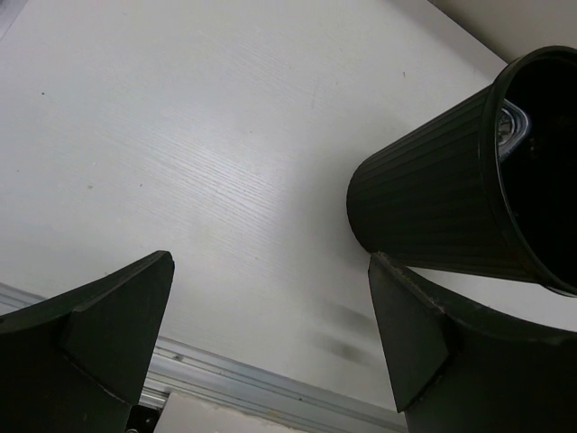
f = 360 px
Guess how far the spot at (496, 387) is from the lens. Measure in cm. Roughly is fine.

6 cm

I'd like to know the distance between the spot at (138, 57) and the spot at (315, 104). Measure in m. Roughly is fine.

0.25 m

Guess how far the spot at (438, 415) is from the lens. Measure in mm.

85 mm

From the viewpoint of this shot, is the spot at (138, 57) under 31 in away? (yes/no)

yes

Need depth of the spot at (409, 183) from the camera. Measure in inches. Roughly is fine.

16 in

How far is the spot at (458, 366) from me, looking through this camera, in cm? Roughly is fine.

7 cm

